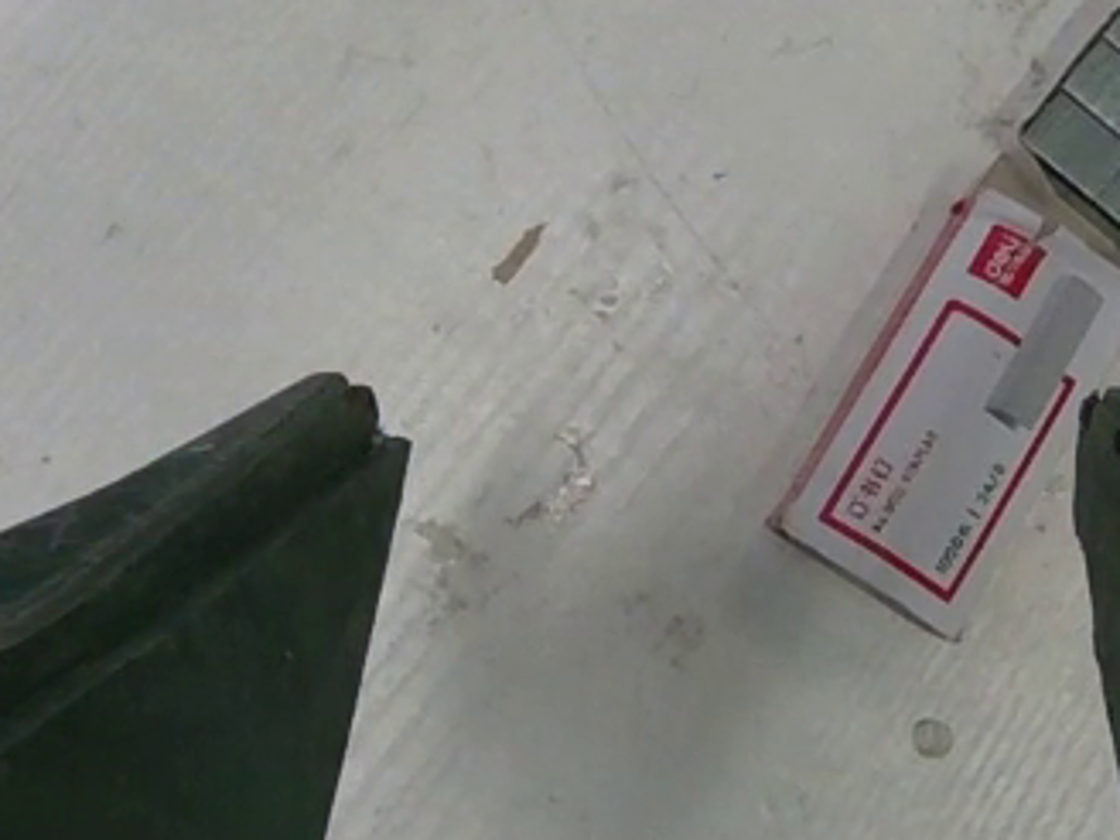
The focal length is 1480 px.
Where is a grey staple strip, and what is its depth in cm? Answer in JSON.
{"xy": [1056, 329], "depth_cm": 24.6}
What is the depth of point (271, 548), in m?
0.115
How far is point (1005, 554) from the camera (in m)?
0.260
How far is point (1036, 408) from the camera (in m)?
0.244
